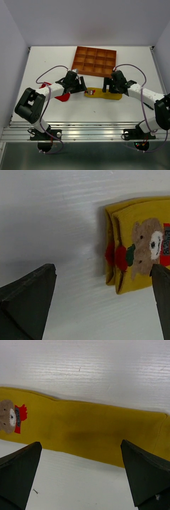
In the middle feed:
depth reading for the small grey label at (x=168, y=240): 19.0cm.
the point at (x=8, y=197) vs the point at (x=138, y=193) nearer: The point at (x=8, y=197).
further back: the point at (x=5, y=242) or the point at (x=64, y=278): The point at (x=64, y=278).
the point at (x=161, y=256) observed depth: 19.4cm.
